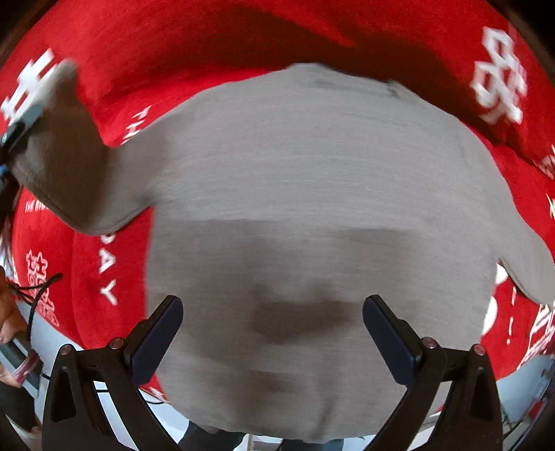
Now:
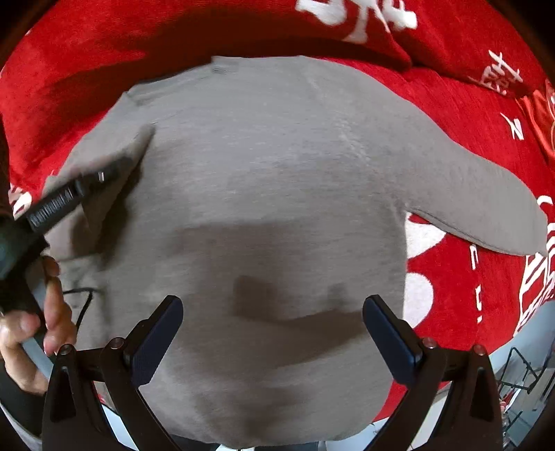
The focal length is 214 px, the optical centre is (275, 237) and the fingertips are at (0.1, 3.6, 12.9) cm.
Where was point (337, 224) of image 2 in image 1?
[456, 250]
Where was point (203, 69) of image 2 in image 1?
[380, 85]
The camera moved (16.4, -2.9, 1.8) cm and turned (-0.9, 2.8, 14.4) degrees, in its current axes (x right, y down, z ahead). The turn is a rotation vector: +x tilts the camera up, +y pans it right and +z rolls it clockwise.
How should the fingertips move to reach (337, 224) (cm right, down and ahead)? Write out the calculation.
In image 1: (456, 250)
Lens distortion: too large to triangulate
Depth by eye ≈ 15.5 cm
Right of the camera ≈ 4.7 cm
Down from the camera ≈ -0.9 cm
Offset = (right, down, depth) - fingertips = (4.7, -0.9, 15.5) - (0.1, 3.6, 12.9) = (4.6, -4.5, 2.6) cm
Between the fingers? no
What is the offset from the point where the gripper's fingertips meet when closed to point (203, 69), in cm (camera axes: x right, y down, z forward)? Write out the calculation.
In image 1: (380, 85)
Lens distortion: too large to triangulate
Depth by eye ≈ 18.7 cm
Right of the camera ≈ -8.7 cm
Down from the camera ≈ -20.2 cm
Offset = (right, down, depth) - fingertips = (-8.7, -20.2, 18.7) - (0.1, 3.6, 12.9) = (-8.8, -23.8, 5.8) cm
Between the fingers? no
